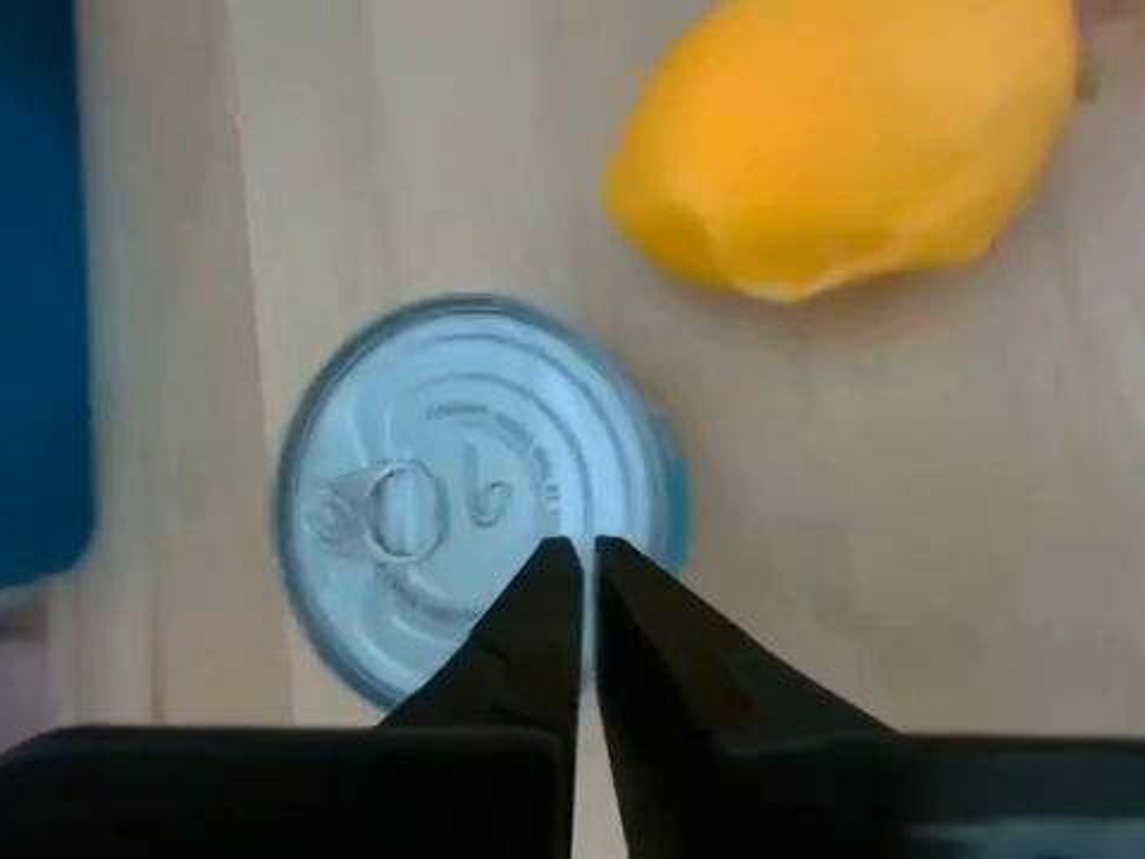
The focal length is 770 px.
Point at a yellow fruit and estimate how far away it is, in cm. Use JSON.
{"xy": [843, 130], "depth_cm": 12.4}
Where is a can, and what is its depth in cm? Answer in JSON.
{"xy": [478, 442], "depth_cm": 15.2}
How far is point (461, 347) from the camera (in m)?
0.155
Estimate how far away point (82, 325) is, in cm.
24.6
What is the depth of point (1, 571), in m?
0.207
